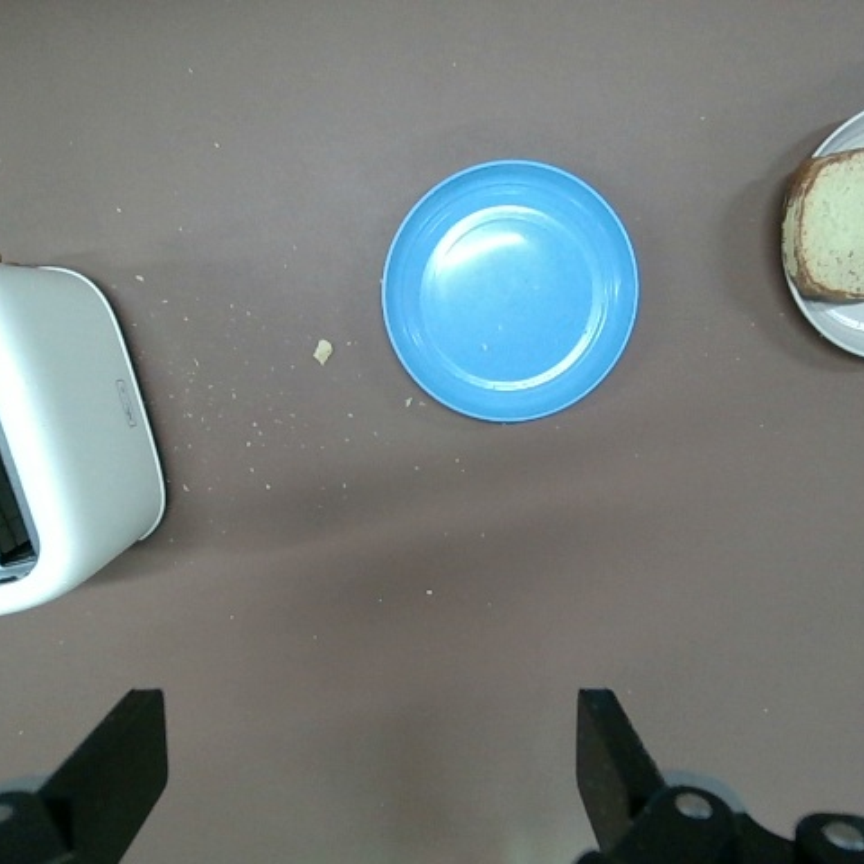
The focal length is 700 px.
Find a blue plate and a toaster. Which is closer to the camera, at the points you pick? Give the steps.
Blue plate: pixel (510, 288), depth ~ 55.5 cm
Toaster: pixel (9, 360), depth ~ 41.5 cm
Comparison: 41.5 < 55.5
Answer: toaster
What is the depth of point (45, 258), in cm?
55.7
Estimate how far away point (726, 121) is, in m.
0.540
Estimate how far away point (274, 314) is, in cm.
56.7
